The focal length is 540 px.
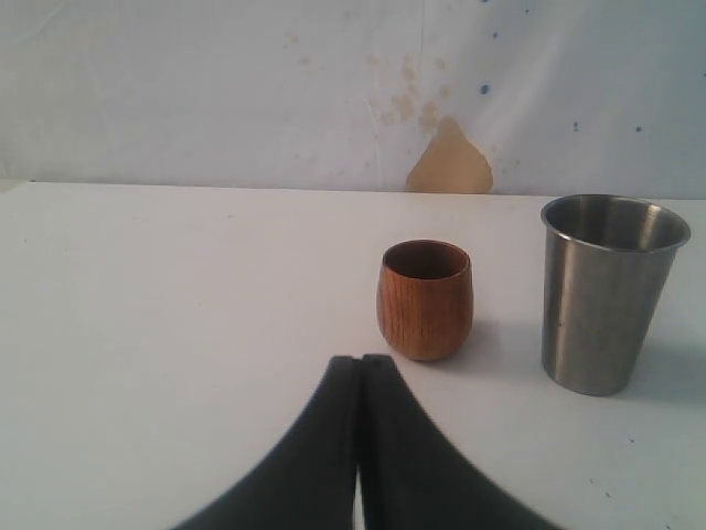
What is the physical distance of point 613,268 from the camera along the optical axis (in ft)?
1.096

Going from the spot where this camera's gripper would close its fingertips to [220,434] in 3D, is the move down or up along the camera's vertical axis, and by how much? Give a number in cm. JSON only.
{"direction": "down", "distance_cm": 9.6}

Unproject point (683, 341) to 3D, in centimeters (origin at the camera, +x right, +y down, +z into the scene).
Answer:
(26.6, 8.1, 44.0)

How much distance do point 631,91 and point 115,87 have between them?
0.618m

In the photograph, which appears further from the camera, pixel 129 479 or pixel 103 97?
pixel 103 97

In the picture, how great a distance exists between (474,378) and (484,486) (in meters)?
0.351

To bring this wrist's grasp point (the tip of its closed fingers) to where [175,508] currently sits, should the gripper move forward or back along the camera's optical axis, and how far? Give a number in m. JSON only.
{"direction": "forward", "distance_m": 0.194}

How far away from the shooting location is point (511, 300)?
49.5 centimetres

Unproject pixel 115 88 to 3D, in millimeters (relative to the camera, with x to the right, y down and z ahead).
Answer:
(-300, -193, 696)

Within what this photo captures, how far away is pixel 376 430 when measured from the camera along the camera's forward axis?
0.284 ft

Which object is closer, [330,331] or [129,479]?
[129,479]

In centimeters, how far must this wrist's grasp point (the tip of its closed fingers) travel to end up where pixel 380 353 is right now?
31.6

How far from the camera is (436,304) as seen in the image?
39.6cm

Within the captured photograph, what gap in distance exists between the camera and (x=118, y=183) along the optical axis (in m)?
0.764

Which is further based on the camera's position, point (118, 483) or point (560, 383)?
point (560, 383)

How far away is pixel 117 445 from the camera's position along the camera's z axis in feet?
1.162

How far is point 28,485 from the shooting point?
1.074 ft

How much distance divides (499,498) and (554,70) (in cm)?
62.3

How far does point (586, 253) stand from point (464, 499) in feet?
0.998

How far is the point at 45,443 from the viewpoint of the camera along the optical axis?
356 mm

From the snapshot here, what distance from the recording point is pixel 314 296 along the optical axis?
505 mm

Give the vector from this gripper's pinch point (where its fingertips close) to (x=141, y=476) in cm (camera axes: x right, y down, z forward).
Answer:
(-12.8, 11.1, 21.3)

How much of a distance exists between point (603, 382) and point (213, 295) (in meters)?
0.334

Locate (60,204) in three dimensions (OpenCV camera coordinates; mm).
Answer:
(-371, -46, 700)

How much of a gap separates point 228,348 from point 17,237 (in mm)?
342

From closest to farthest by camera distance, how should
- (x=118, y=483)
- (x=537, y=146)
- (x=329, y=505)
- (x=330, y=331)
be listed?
(x=329, y=505) < (x=118, y=483) < (x=330, y=331) < (x=537, y=146)

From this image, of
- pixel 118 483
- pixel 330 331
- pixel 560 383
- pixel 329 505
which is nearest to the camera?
pixel 329 505
